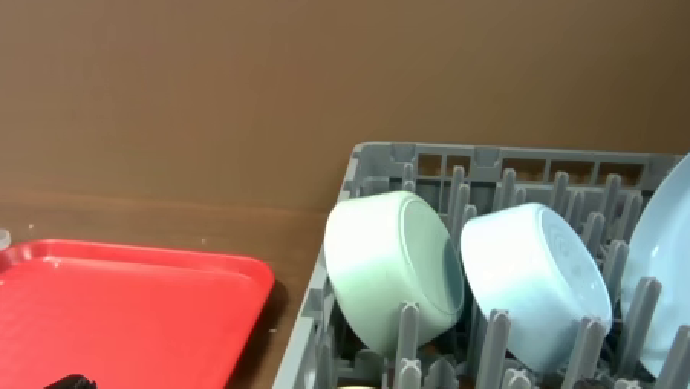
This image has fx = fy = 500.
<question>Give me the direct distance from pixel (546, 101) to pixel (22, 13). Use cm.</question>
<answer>63.7 centimeters.</answer>
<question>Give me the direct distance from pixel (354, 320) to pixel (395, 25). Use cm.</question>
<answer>36.8 centimeters.</answer>
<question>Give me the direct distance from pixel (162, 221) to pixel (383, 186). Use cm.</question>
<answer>27.7 centimeters.</answer>
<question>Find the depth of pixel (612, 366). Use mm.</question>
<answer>355 millimeters.</answer>
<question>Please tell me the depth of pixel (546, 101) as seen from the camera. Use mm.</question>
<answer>566 millimeters.</answer>
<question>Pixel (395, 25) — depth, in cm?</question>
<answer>55.7 centimeters.</answer>
